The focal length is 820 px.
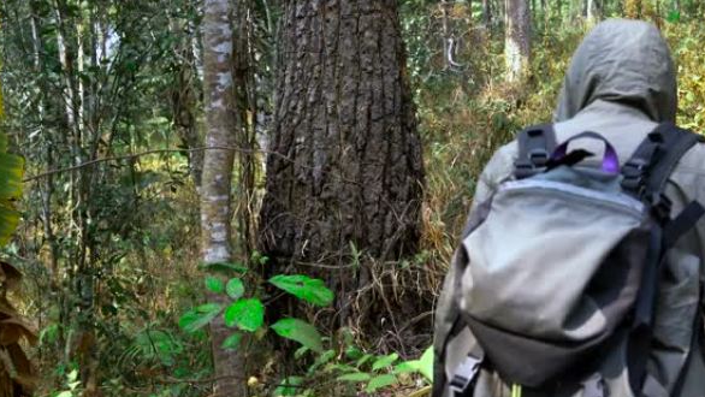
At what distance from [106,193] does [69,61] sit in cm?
113

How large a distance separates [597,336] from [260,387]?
2.51 m

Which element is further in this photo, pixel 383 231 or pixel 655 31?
pixel 383 231

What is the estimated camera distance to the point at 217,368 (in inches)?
162

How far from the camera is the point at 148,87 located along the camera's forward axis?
6774 millimetres

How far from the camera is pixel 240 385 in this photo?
13.4 feet

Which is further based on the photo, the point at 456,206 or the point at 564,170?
the point at 456,206

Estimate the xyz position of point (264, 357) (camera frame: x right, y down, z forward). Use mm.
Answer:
(-498, 899, 4621)

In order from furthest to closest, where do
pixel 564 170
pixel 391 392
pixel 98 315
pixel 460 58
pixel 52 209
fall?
pixel 460 58 → pixel 52 209 → pixel 98 315 → pixel 391 392 → pixel 564 170

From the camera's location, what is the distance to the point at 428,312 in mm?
4494

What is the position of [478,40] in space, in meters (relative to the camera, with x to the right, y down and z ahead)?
(1.87, -2.36, 12.14)

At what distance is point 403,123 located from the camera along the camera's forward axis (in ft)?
15.4

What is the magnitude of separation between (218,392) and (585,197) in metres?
2.44

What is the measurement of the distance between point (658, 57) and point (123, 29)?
5.03 metres

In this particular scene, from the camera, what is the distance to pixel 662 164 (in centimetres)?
218

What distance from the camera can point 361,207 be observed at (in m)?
4.55

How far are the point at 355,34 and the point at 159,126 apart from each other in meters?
4.13

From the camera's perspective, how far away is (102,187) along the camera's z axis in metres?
6.16

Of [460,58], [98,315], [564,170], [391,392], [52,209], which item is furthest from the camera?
[460,58]

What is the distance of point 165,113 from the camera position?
7.13m

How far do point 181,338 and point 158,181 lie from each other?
5.64 feet

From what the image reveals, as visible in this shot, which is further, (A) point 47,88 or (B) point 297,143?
(A) point 47,88

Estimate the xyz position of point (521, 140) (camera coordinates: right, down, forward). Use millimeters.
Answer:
(492, -170, 2373)
